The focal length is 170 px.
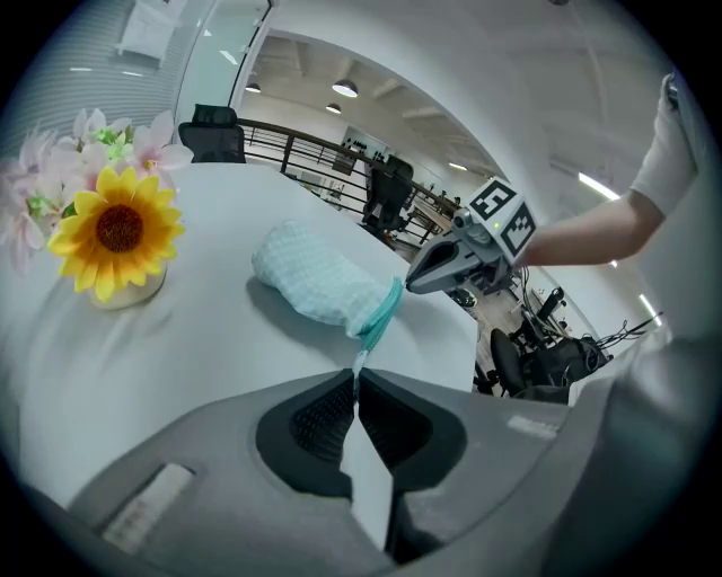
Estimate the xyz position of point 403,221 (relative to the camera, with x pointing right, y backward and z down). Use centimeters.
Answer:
(57.2, -203.9, -82.4)

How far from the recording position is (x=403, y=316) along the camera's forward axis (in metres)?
0.279

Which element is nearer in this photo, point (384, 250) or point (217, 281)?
point (217, 281)

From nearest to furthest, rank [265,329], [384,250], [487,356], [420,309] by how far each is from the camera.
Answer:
[265,329]
[420,309]
[384,250]
[487,356]

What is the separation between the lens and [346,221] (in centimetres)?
48.5

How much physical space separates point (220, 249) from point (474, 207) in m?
0.371

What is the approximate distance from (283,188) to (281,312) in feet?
1.617

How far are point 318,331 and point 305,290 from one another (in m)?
0.051

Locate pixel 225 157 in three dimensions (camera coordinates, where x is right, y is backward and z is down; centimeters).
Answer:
(-92.6, -83.1, -90.3)

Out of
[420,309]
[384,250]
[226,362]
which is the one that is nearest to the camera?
[226,362]

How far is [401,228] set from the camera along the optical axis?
6.925 ft

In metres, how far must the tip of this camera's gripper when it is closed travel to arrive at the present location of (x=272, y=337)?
0.111

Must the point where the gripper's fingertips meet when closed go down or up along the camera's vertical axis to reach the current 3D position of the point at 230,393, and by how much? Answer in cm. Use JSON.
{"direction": "down", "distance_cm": 3.7}

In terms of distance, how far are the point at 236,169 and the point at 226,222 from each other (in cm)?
44.5

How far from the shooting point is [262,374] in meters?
0.133

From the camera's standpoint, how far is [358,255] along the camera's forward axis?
0.364 meters

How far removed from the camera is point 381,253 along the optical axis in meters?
0.424

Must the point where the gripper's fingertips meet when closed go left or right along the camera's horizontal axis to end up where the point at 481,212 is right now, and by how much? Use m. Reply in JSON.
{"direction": "right", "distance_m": 0.154}

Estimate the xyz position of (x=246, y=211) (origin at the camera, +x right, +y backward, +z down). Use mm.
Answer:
(-240, -312, -162)

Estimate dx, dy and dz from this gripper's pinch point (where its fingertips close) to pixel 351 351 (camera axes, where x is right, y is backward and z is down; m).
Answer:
(-0.016, -0.083, 0.023)

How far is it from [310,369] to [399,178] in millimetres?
1833

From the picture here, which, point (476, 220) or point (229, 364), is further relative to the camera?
point (476, 220)

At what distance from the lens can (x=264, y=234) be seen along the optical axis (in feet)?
0.917

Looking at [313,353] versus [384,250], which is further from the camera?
[384,250]

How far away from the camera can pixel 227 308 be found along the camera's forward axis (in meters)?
0.161

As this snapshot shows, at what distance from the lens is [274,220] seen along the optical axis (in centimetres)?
32.9

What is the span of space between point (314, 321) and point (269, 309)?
0.181ft
